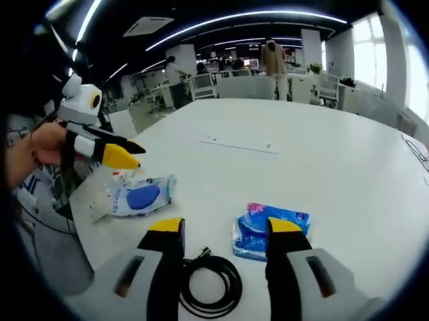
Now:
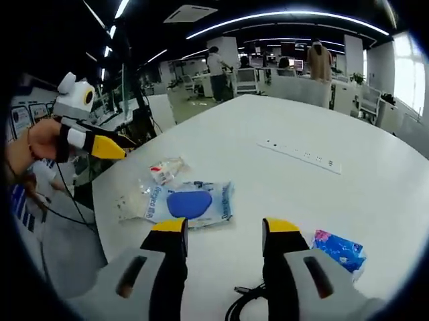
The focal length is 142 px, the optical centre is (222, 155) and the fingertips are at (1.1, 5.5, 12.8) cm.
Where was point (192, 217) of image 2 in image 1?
[145, 206]
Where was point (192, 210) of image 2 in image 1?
[144, 201]
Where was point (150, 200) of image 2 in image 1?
[114, 199]
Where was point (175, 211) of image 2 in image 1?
[133, 204]
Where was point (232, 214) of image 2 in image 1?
[171, 197]
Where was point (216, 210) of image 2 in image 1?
[162, 197]
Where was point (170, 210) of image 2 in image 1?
[129, 205]
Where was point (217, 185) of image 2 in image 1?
[163, 179]
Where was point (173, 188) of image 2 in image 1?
[131, 187]
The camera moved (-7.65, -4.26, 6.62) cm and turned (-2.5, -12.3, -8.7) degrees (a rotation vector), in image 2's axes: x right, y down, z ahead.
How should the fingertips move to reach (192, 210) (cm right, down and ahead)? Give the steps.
Match in image 1: (144, 201)
Lens distortion: significant, but it mostly cancels in the depth
Without the rotation = (144, 201) rotated by (2.5, 12.3, 8.7) degrees = (176, 182)
Parallax in y = 182 - 210 = -28 px
Pixels from centre = 182 - 155 = 27 px
Depth = (focal length * move down - pixels from centre * move ahead) / parallax = (142 * (-4.26) - 27 * 6.62) / (-28) = (-604.92 - 178.74) / (-28) = -783.66 / (-28) = 28.0 cm
Right of the camera ~ -6.4 cm
Down from the camera ~ 11.6 cm
From the fingertips = (right, down, depth) - fingertips = (-6.4, 11.6, 28.0) - (1.1, 5.5, 12.8) = (-7.5, 6.1, 15.2) cm
Is that point where the fingertips would close? no
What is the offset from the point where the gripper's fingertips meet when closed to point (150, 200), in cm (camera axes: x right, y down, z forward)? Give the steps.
Match in image 1: (114, 199)
Lens distortion: significant, but it mostly cancels in the depth
Without the rotation = (114, 199) rotated by (2.5, 12.3, 8.7) degrees = (153, 175)
Parallax in y = 175 - 200 = -25 px
Pixels from centre = 175 - 155 = 20 px
Depth = (focal length * move down - pixels from centre * move ahead) / parallax = (142 * (-4.26) - 20 * 6.62) / (-25) = (-604.92 - 132.4) / (-25) = -737.32 / (-25) = 29.5 cm
Right of the camera ~ -17.1 cm
Down from the camera ~ 10.6 cm
From the fingertips = (right, down, depth) - fingertips = (-17.1, 10.6, 29.5) - (1.1, 5.5, 12.8) = (-18.2, 5.1, 16.7) cm
Is that point where the fingertips would close? no
